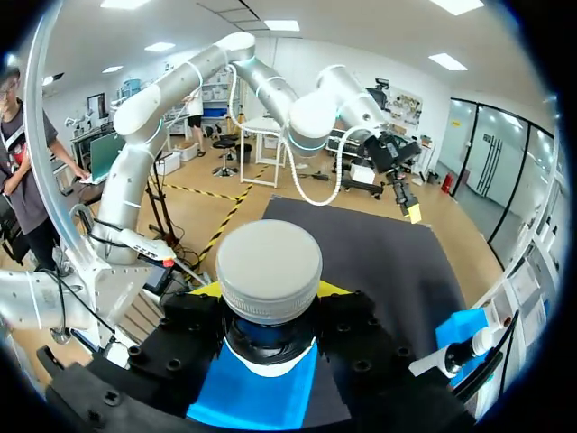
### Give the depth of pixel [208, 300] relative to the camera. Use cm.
8.0cm, roughly.

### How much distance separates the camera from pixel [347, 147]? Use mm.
Its depth is about 3272mm.

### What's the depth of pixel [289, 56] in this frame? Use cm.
Maybe 304.6cm.

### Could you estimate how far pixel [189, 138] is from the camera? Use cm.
Roughly 312.1cm.

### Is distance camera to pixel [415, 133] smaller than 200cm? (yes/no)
No.

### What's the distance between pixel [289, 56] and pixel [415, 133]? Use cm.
Roughly 330.0cm in a straight line.

